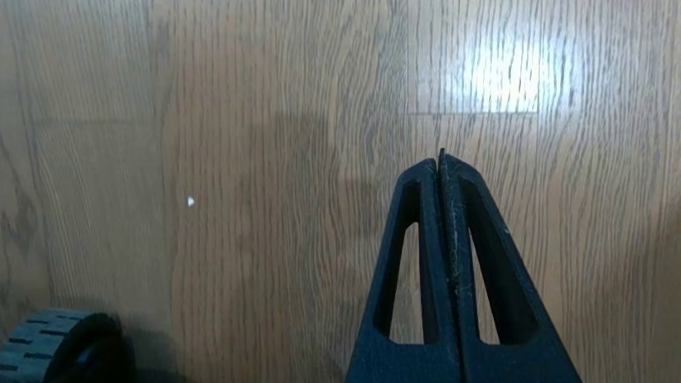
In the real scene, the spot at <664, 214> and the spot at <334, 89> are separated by 13.9 inches, point to point.
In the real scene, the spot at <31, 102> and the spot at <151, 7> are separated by 6.2 inches, point to point.
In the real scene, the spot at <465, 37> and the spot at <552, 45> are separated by 3.3 inches, point to point.
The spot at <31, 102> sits 22.1 inches from the camera.
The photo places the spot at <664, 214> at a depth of 19.7 inches.
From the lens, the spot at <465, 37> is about 19.6 inches away.
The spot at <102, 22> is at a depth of 21.3 inches.
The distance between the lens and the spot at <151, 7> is 20.9 inches.
